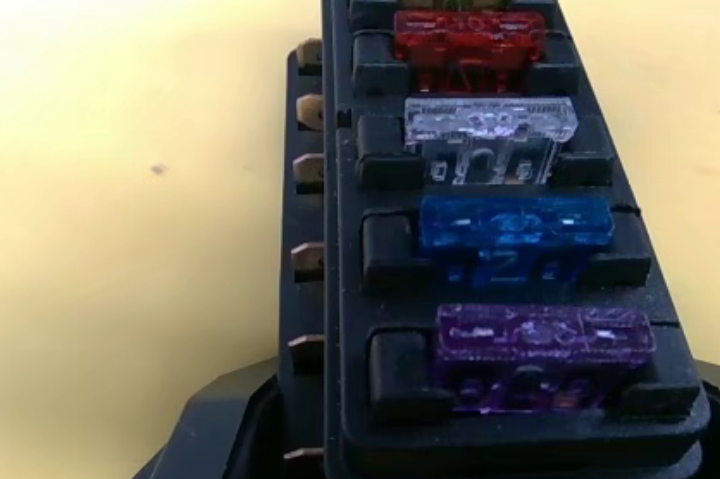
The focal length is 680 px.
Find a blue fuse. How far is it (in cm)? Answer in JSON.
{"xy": [498, 240], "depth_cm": 7.3}
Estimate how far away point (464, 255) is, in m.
0.074
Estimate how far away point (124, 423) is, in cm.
9.6
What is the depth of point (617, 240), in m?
0.083
